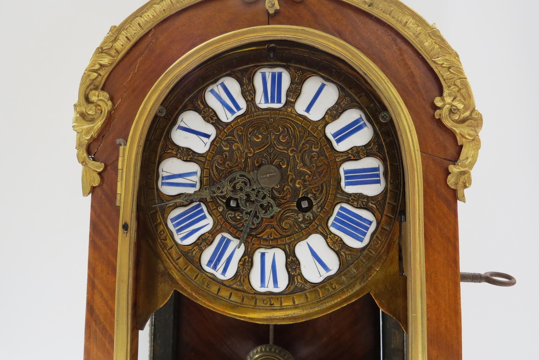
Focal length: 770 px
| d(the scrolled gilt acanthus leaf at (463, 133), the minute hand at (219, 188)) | 18.5 centimeters |
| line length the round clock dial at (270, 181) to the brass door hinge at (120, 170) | 11.3 centimeters |
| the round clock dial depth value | 58.9 centimeters |
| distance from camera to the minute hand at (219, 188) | 58.6 centimeters |
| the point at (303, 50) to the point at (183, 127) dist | 11.0 centimeters |
